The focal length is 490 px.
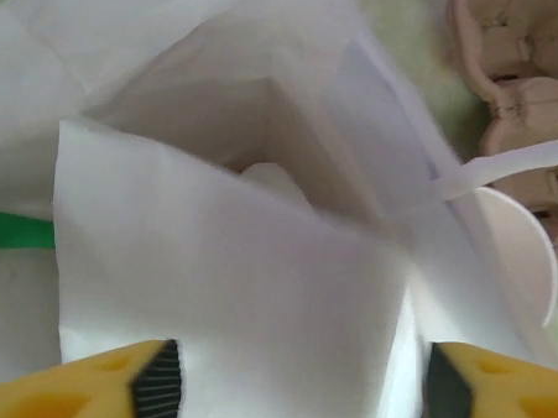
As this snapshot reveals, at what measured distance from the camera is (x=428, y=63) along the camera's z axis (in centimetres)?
37.7

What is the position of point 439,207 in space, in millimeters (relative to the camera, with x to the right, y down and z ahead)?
(35, 0, 105)

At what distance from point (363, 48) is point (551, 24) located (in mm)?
330

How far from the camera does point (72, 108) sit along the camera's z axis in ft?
0.418

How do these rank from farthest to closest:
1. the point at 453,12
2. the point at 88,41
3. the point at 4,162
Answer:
1. the point at 453,12
2. the point at 4,162
3. the point at 88,41

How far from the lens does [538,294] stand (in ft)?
0.793

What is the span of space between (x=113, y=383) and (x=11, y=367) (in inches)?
3.23

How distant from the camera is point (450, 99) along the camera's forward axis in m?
0.375

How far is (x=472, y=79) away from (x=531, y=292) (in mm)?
155

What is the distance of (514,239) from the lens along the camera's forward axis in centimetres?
24.7

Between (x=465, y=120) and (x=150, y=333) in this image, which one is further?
(x=465, y=120)

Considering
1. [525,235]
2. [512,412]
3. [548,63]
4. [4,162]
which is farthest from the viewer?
[548,63]

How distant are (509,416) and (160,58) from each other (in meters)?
0.110

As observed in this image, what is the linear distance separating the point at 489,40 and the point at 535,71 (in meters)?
0.043

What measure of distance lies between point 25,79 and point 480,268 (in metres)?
0.112

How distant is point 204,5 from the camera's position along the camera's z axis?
11.0cm

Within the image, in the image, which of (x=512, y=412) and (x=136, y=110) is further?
(x=136, y=110)

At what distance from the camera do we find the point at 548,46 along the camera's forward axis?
355mm

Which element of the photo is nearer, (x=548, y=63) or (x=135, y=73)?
(x=135, y=73)

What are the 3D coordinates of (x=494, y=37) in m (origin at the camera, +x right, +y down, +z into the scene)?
(0.171, -0.136, 0.371)

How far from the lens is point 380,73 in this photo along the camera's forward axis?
0.100 meters

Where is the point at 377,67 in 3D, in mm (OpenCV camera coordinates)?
(21, -30, 100)

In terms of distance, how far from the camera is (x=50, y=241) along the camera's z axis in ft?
0.568
